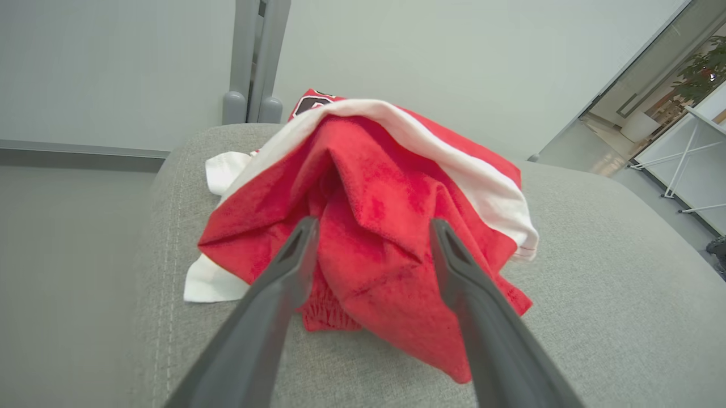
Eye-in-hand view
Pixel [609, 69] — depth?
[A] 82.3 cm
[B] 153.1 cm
A
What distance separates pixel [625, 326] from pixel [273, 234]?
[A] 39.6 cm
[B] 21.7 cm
A
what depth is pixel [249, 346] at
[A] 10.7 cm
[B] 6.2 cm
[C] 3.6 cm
B
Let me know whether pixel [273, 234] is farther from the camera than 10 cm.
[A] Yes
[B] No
A
